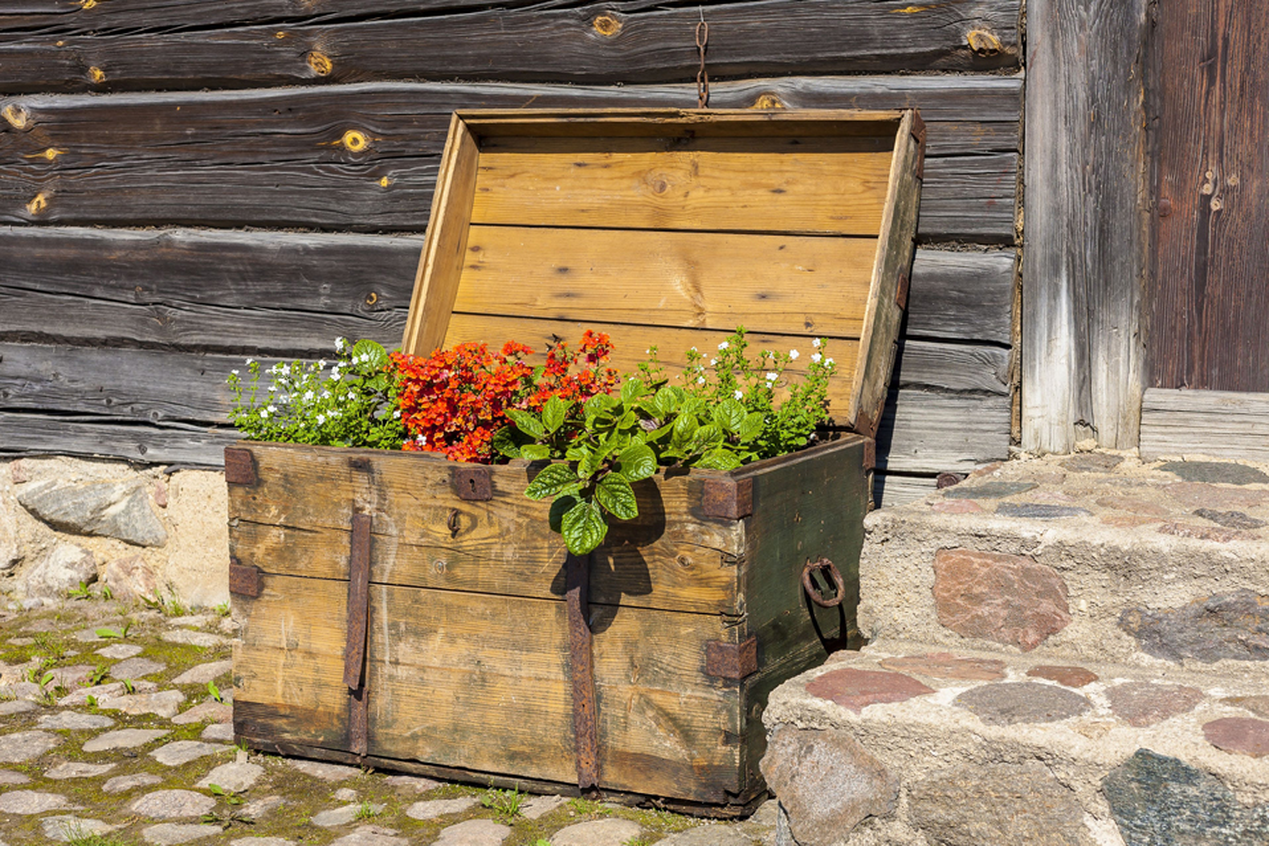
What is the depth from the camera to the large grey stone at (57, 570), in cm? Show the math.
Edges: (26, 587), (94, 556)
True size across the view: about 28.8 cm
Size in pixels = sqrt((94 - 26)^2 + (587 - 556)^2) = 75 px
Focal length: about 1140 px
Distance from the camera = focal length * true size / size in pixels = 1140 * 28.8 / 75 = 437.8 cm
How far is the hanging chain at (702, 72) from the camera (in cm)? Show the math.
Edges: (701, 7), (701, 108)
True size across the view: about 30.0 cm
Size in pixels = 108 - 7 = 101 px
Distance from the camera = focal length * true size / size in pixels = 1140 * 30.0 / 101 = 338.6 cm
